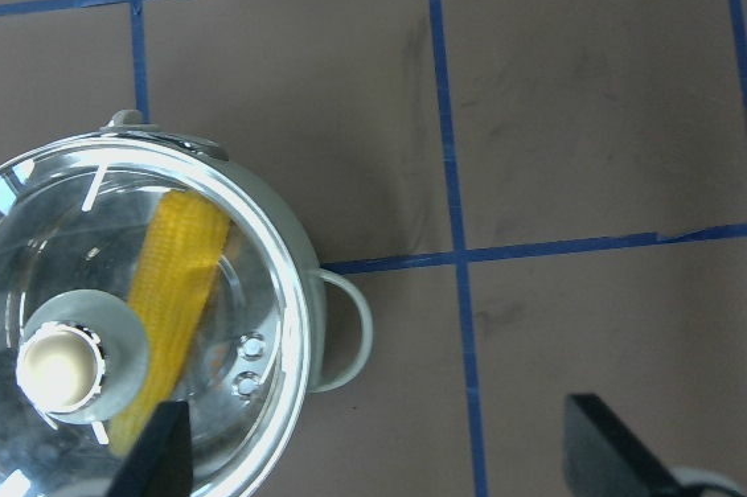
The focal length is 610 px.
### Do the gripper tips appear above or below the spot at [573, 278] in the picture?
The gripper tips appear below the spot at [573, 278] in the picture.

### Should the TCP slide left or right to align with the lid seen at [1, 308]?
The answer is left.

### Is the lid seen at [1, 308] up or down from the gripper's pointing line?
It's down.

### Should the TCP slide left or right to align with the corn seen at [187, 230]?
The answer is left.

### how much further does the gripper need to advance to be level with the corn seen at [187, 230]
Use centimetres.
24 cm.

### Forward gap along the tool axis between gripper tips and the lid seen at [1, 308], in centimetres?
About 24 cm along the axis.

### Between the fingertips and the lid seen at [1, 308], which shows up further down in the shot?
In the shot, the fingertips appear further down.

